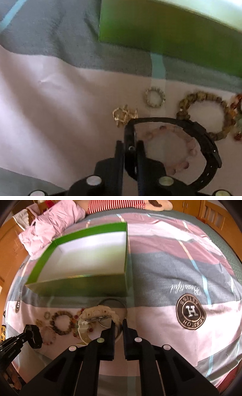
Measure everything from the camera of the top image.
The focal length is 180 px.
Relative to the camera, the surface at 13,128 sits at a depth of 14.6 cm.
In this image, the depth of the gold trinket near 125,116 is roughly 15.8 cm.
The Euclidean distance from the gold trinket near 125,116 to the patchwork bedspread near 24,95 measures 9.9 cm.
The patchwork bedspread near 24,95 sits 16.0 cm from the camera.
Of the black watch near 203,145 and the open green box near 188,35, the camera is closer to the black watch.
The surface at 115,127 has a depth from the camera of 16.4 cm.
